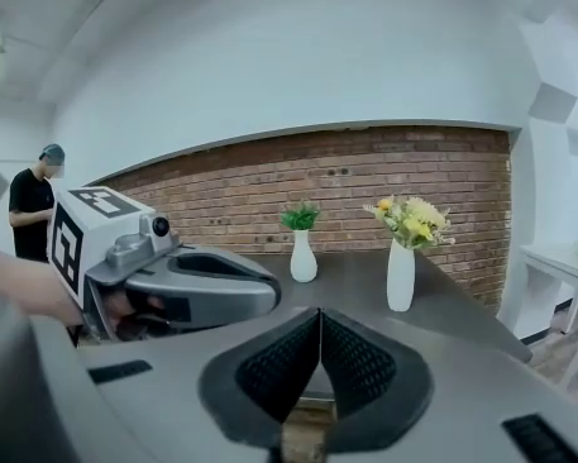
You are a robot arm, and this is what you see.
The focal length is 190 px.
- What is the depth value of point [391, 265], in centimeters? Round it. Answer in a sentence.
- Looking through the camera, point [391, 265] is about 45 centimeters away.
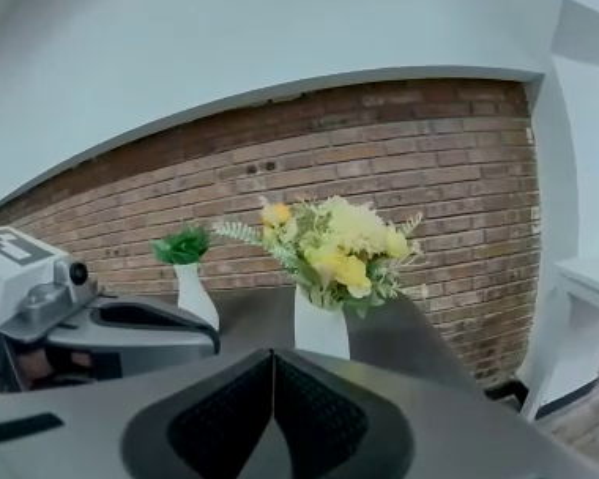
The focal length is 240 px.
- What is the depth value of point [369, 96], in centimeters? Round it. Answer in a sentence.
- Looking through the camera, point [369, 96] is about 74 centimeters away.
